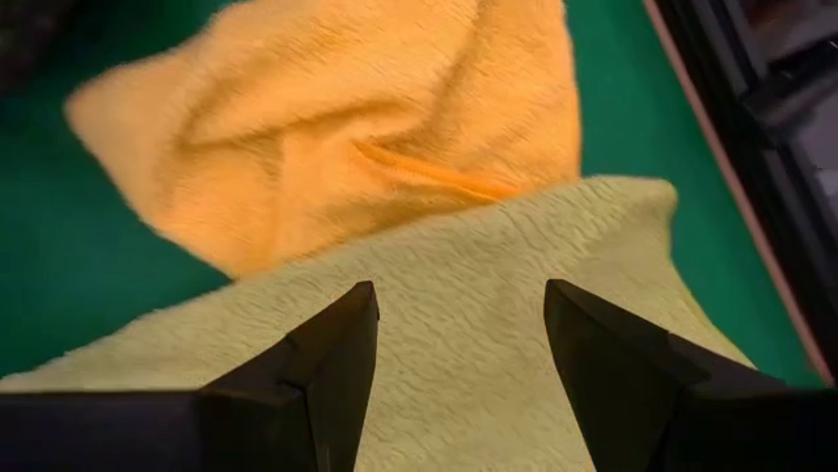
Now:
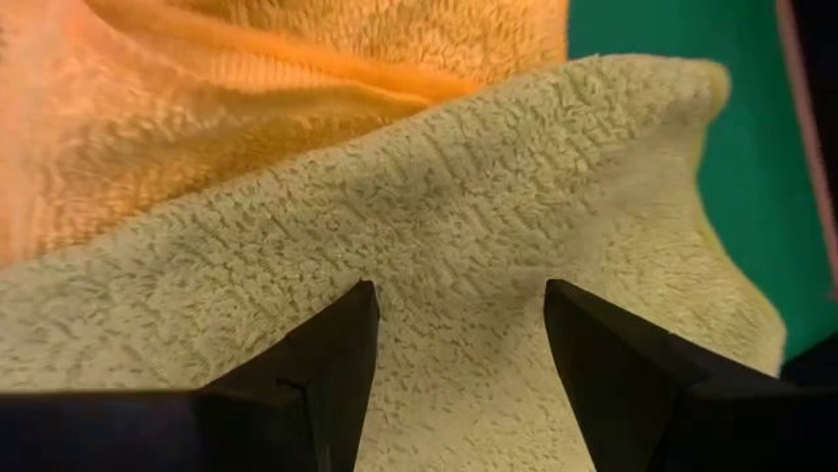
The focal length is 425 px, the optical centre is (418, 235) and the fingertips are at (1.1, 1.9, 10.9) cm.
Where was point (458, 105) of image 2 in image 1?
[514, 200]
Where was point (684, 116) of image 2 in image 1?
[654, 210]
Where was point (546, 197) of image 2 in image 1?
[579, 254]
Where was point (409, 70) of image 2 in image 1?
[484, 181]
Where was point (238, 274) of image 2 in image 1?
[386, 285]
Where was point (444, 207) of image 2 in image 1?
[516, 255]
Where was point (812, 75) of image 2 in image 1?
[746, 191]
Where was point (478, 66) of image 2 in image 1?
[525, 181]
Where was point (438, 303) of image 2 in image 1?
[510, 320]
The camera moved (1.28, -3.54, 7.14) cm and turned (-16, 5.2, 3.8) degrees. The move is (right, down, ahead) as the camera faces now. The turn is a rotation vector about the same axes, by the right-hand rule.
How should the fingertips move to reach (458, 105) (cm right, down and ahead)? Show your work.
In image 1: (514, 200)
Lens distortion: small
Without the rotation = (514, 200) rotated by (16, -5.2, -3.8) degrees = (472, 70)
Disparity in y = 70 - 105 = -35 px
Pixels from centre = 70 - 235 = -165 px
Depth = (focal length * move down - pixels from centre * move ahead) / disparity = (425 * (-3.54) - (-165) * 7.14) / (-35) = (-1504.5 - (-1178.1)) / (-35) = -326.4 / (-35) = 9.3 cm
Right of the camera = (x - centre x) * depth / focal length = (458 - 418) * 9.3 / 425 = 0.9 cm
Down from the camera = (y - centre y) * depth / focal length = (105 - 235) * 9.3 / 425 = -2.8 cm
From the fingertips = (right, down, depth) - fingertips = (0.9, -2.8, 9.3) - (1.1, 1.9, 10.9) = (-0.2, -4.7, -1.6) cm
Between the fingers? no
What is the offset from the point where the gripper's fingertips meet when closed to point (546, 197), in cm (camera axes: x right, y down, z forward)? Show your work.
In image 1: (579, 254)
Lens distortion: small
Without the rotation = (579, 254) rotated by (16, -5.2, -3.8) degrees = (537, 125)
Disparity in y = 125 - 197 = -72 px
Pixels from centre = 125 - 235 = -110 px
Depth = (focal length * move down - pixels from centre * move ahead) / disparity = (425 * (-3.54) - (-110) * 7.14) / (-72) = (-1504.5 - (-785.4)) / (-72) = -719.1 / (-72) = 10.0 cm
Right of the camera = (x - centre x) * depth / focal length = (546 - 418) * 10.0 / 425 = 3.0 cm
Down from the camera = (y - centre y) * depth / focal length = (197 - 235) * 10.0 / 425 = -0.9 cm
From the fingertips = (right, down, depth) - fingertips = (3.0, -0.9, 10.0) - (1.1, 1.9, 10.9) = (1.9, -2.8, -0.9) cm
Between the fingers? no
